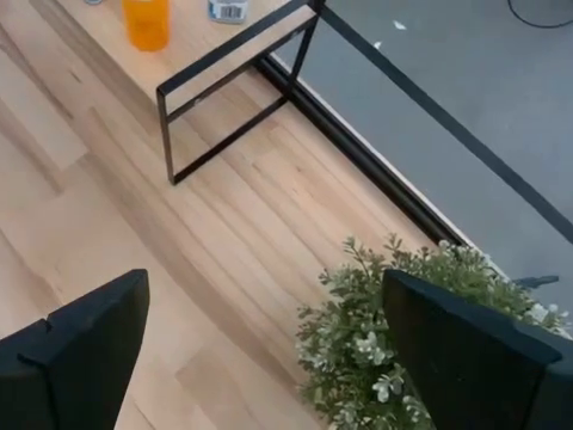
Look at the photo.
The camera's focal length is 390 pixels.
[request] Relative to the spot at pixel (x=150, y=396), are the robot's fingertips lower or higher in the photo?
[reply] higher
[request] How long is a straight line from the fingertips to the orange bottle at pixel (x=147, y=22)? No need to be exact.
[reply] 29 centimetres
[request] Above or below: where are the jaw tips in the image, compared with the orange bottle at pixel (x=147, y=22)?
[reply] below
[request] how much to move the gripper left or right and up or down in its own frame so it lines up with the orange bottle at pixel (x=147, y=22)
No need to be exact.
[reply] left by 8 centimetres, then up by 10 centimetres
